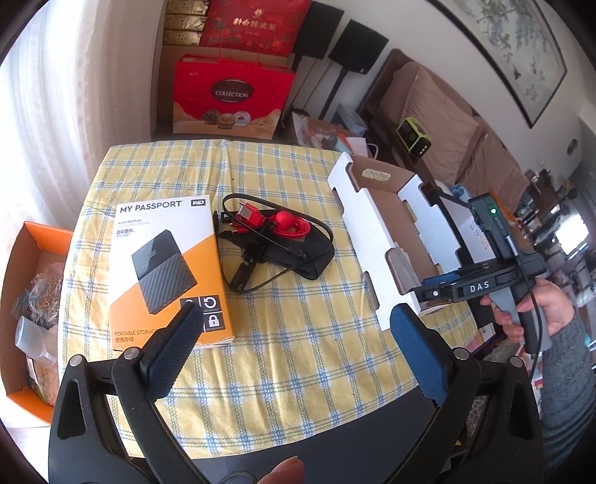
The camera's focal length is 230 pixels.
how far away is the spot at pixel (227, 262) from the camera in this shot
Give it in inches. 9.2 in
So how far away from us is the spot at pixel (155, 96) in this picture (inches)? 17.9 in
The spot at pixel (322, 134) or the spot at pixel (346, 230): which one is nearer the camera? The spot at pixel (346, 230)
Which is the more faraway one, the spot at pixel (241, 416) or the spot at pixel (320, 166)? The spot at pixel (320, 166)
Please report the distance between the lens and the spot at pixel (180, 102). Give it in inches. 19.5 in
